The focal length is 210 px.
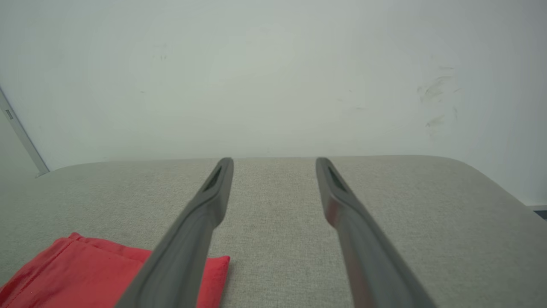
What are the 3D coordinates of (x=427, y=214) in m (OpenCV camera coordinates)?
(0.224, 0.091, 0.292)

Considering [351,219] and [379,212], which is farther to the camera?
[379,212]

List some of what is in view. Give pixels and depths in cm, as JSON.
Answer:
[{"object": "white wall", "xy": [273, 77], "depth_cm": 57.6}]

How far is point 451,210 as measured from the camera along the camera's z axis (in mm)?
296

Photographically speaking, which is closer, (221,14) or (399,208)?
(399,208)

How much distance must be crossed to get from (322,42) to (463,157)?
535 mm

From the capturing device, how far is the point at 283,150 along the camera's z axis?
0.668 m

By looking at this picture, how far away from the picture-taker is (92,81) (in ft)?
2.146

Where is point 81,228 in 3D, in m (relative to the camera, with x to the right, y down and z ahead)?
(-0.303, 0.123, 0.320)

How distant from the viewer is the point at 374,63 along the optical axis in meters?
0.528

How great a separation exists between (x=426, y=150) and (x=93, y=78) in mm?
1056

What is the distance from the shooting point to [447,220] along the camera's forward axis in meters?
0.279

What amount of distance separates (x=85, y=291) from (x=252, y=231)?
0.624 ft

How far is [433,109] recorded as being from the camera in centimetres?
55.6

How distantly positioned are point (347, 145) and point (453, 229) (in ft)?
1.266

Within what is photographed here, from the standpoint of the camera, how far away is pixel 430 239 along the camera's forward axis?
0.254 metres

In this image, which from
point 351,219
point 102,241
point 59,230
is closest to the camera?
point 351,219

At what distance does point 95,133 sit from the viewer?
739 millimetres
